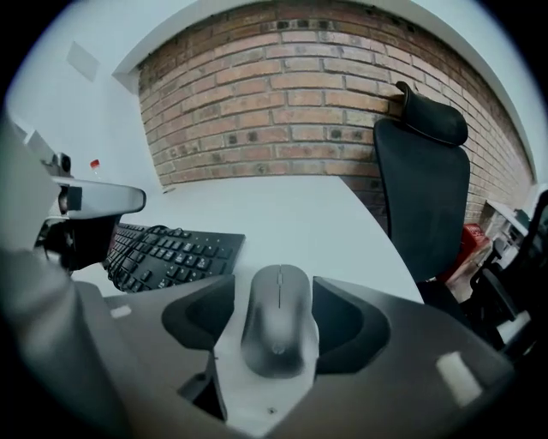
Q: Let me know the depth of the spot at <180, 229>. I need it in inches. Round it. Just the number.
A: 8
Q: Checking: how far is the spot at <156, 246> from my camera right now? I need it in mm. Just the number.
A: 161
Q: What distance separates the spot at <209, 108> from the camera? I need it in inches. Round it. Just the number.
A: 14
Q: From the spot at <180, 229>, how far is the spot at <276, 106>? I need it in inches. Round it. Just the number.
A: 17
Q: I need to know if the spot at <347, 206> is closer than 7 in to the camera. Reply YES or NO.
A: NO.
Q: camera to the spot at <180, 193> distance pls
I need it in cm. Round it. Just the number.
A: 44
